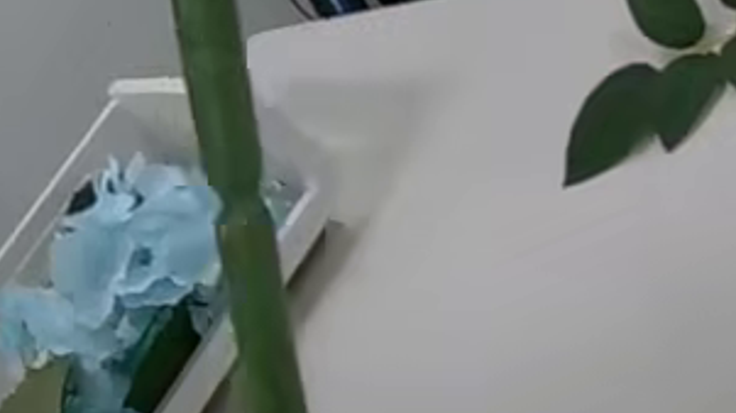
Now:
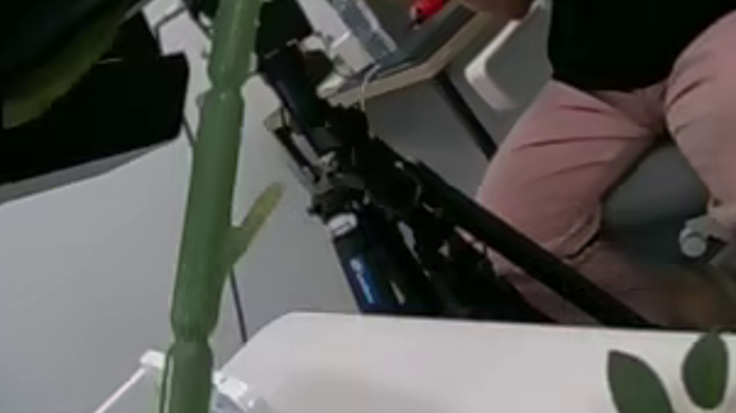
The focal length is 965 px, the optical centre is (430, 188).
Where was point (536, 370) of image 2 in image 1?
[538, 21]
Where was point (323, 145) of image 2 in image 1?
out of view
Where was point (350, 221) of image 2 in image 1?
out of view
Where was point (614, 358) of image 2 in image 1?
out of view
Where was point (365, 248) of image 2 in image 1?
out of view
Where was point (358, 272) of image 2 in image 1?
out of view
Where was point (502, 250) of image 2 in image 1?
out of view
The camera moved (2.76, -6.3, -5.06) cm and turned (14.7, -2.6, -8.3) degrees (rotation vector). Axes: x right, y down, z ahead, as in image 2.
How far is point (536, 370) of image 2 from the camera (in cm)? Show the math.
Same point in image 1: (538, 21)
Lens distortion: small
Without the rotation = (538, 21) rotated by (-14.7, 2.6, 8.3) degrees = (587, 290)
Disparity in y = 290 - 370 = -80 px
Pixels from centre = 290 - 188 = 102 px
Depth = (focal length * move down - pixels from centre * move ahead) / disparity = (965 * (-6.3) - 102 * (-5.06)) / (-80) = (-6079.5 - (-516.12)) / (-80) = -5563.38 / (-80) = 69.5 cm
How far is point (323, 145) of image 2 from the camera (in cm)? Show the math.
Same point in image 1: out of view, so can't triangulate
Depth ~ 102.1 cm
